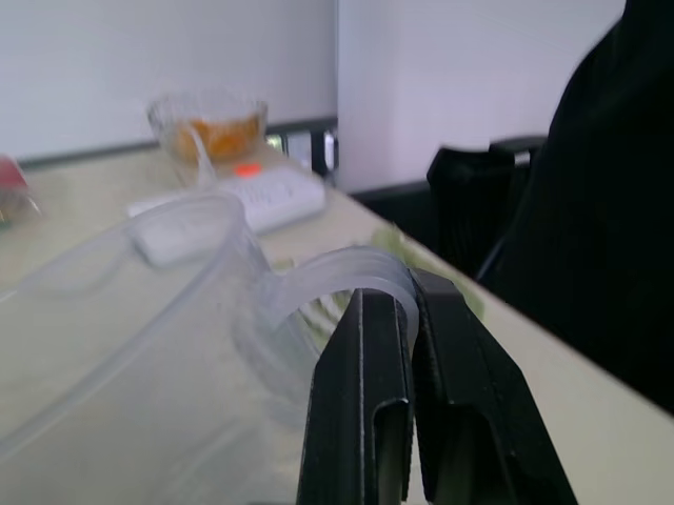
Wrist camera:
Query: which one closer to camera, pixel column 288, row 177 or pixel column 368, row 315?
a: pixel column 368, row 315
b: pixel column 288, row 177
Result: a
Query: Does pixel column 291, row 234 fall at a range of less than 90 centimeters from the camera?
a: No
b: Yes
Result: b
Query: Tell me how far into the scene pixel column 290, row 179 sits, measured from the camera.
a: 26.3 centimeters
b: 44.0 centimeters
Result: b
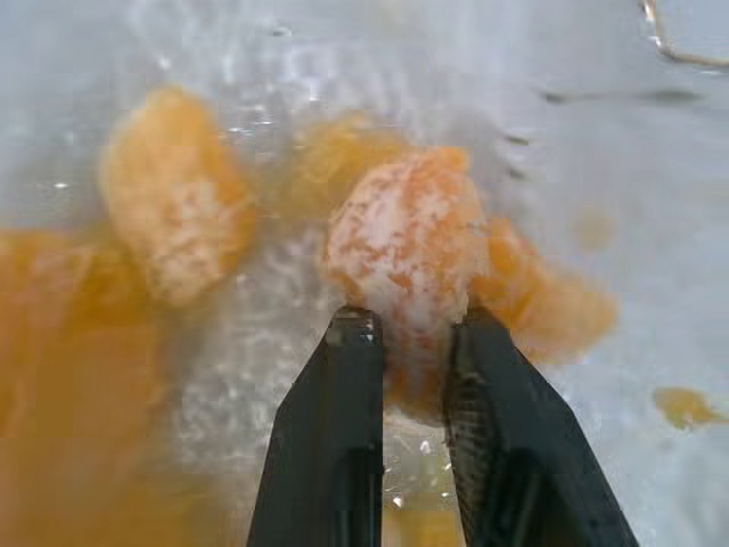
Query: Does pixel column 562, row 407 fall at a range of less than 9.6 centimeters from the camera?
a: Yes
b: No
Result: a
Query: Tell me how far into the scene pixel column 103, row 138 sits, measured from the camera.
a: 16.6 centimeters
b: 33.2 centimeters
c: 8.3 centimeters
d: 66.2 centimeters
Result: c
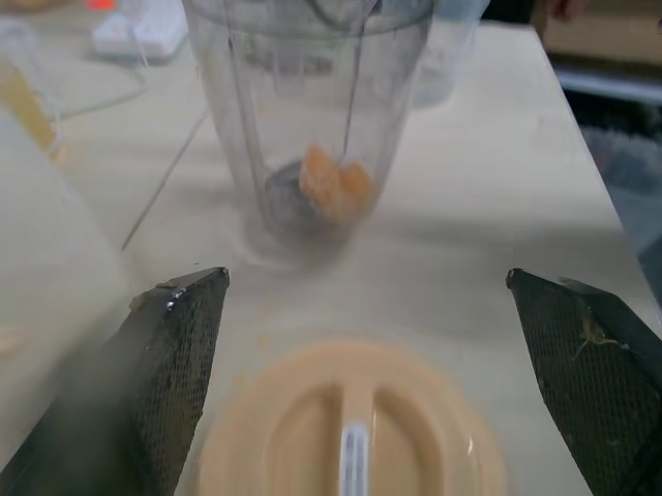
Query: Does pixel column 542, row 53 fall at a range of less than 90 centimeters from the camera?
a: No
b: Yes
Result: b
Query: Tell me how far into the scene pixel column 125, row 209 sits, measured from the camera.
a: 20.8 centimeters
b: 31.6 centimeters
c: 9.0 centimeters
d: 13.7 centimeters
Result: b
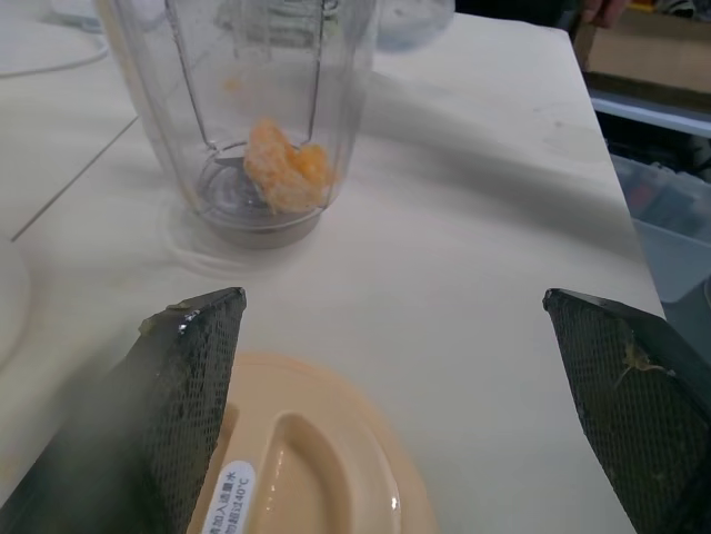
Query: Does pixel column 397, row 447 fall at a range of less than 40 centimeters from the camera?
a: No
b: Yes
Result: b
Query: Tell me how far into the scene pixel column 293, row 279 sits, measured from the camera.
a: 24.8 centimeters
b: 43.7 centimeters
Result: a
